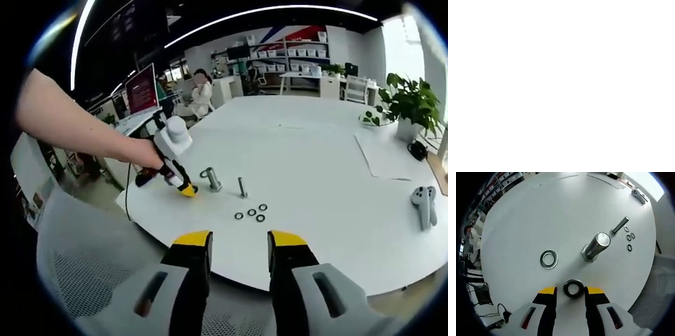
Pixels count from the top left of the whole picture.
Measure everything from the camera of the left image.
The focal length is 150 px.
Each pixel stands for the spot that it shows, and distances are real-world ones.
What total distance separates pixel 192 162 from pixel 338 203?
0.47m

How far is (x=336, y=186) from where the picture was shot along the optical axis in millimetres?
302

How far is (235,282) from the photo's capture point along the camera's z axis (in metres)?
0.20

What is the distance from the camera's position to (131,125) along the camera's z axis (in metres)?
0.59

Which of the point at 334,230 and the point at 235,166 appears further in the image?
the point at 235,166

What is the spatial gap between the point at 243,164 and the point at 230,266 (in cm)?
29.3

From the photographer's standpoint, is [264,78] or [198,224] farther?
[264,78]

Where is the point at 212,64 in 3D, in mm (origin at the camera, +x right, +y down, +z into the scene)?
(-720, -3659, 4264)

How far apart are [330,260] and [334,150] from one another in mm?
352

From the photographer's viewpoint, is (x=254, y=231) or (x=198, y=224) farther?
(x=198, y=224)

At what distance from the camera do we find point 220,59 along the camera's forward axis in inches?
158.19

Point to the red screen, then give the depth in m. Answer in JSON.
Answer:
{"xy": [142, 88], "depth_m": 0.619}

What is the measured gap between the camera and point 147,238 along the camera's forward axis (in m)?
0.31

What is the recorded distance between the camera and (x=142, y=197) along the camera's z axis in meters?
0.43

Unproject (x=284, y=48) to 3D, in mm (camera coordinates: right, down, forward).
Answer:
(1912, -4380, 3873)

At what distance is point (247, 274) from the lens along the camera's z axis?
0.21 metres

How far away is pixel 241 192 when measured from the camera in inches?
14.32

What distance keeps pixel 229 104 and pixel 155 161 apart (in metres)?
0.91
